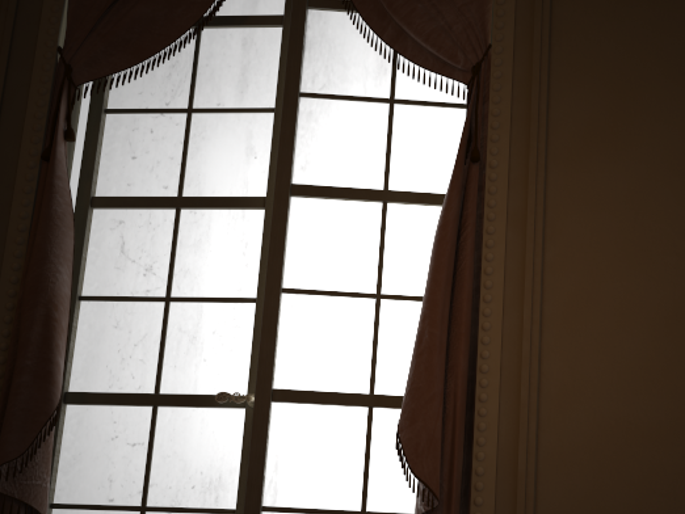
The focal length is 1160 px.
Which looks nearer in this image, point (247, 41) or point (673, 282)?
point (673, 282)

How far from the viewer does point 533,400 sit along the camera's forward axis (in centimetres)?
294

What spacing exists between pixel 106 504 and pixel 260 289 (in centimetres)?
76

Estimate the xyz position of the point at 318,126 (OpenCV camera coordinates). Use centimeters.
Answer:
(-7, -39, 358)

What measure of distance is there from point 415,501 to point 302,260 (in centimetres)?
78

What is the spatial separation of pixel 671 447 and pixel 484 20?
54.4 inches

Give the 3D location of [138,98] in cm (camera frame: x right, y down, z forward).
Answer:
(-64, -50, 386)

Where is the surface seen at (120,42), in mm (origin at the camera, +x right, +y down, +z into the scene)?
(-655, -636, 3645)

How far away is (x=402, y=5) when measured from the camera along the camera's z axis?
3.45 metres

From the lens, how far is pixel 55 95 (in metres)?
3.60

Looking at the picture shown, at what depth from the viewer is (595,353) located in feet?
9.57

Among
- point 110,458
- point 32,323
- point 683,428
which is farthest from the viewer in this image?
point 110,458

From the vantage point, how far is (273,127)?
3.70 meters

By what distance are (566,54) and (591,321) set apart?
784mm

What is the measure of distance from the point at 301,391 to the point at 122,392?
579mm

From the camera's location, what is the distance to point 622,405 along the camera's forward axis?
2.83 metres

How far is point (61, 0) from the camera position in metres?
3.70

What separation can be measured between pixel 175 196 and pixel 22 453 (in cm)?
97

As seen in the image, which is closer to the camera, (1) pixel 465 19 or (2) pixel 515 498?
(2) pixel 515 498

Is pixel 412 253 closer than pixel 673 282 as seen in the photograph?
No

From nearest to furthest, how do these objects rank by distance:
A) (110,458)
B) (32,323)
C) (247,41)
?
(32,323) < (110,458) < (247,41)

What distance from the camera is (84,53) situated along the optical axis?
12.0 feet

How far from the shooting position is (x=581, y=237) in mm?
3035
